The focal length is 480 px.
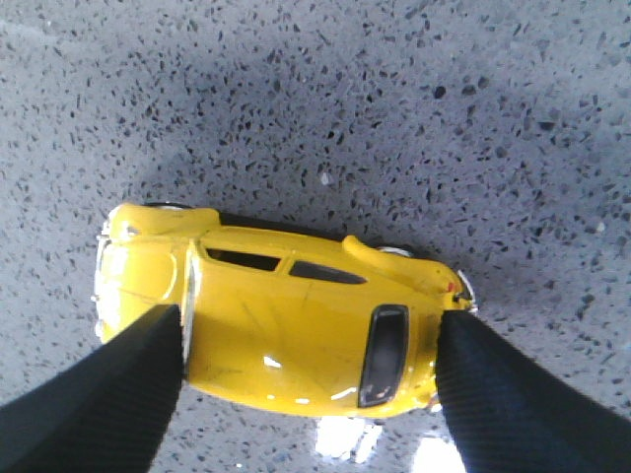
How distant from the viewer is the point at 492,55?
0.437 feet

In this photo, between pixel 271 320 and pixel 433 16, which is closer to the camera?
pixel 271 320

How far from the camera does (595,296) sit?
135mm

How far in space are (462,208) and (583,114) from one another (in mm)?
39

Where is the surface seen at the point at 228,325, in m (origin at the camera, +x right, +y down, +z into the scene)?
(-0.019, 0.023, 0.111)

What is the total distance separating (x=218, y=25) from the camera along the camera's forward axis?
150 mm

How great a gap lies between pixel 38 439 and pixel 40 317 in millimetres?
134

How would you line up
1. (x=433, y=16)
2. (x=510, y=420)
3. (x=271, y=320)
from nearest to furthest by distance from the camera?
(x=510, y=420) < (x=271, y=320) < (x=433, y=16)

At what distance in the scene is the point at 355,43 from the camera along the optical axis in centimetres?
14.1

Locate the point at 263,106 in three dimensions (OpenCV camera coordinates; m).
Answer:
(-0.015, -0.037, 0.150)

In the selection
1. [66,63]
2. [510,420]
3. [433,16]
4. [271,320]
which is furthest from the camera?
[66,63]

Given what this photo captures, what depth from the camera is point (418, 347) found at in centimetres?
11.3

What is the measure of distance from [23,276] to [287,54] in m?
0.125

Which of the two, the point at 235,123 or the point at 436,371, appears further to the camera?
the point at 235,123

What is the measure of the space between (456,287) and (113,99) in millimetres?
124

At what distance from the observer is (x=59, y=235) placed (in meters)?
0.173

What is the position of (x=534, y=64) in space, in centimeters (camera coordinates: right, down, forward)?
(6.0, -4.3, 13.1)

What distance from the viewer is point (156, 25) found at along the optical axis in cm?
15.5

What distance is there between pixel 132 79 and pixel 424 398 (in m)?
0.131

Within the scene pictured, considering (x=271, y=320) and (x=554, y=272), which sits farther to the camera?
(x=554, y=272)

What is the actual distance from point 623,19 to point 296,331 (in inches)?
4.50

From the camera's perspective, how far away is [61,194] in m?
0.171

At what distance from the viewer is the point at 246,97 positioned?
0.151 metres
